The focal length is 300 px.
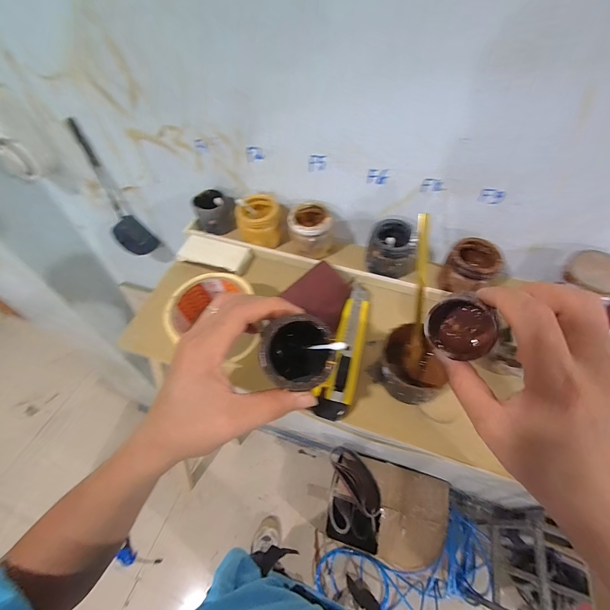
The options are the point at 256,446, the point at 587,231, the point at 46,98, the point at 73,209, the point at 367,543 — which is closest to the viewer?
the point at 587,231

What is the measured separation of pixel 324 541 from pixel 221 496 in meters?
0.48

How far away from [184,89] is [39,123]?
290mm

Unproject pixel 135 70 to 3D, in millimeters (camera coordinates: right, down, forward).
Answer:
(-199, -275, 350)

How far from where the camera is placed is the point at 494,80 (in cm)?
25.8

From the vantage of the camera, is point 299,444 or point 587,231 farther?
point 299,444

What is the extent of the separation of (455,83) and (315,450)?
4.772ft

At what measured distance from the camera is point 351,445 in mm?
1218

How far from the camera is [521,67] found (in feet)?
0.81

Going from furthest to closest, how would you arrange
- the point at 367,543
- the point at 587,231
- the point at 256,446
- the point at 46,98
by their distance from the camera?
the point at 256,446, the point at 367,543, the point at 46,98, the point at 587,231

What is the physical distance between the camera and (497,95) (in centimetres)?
26.4

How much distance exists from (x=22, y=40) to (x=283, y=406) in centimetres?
58.2

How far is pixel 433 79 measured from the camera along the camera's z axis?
27.2cm

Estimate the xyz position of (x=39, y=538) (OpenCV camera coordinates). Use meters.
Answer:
(-0.236, 0.208, 0.266)

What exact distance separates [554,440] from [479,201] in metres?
0.26

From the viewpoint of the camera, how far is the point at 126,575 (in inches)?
46.57

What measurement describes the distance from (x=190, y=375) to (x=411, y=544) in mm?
1249

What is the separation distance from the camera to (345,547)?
1212mm

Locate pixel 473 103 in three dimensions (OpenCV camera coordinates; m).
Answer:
(0.154, -0.184, 0.274)

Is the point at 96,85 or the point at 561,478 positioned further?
the point at 96,85

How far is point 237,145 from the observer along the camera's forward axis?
37.7 cm

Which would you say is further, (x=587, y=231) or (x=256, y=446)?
(x=256, y=446)

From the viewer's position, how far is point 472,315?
0.24 metres
